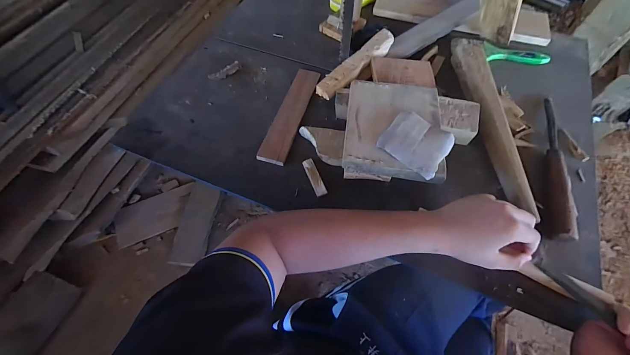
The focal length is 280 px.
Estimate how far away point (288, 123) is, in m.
0.530
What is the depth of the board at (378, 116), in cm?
45.3
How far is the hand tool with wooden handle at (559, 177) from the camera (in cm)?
48.5
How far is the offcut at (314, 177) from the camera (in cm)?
47.3
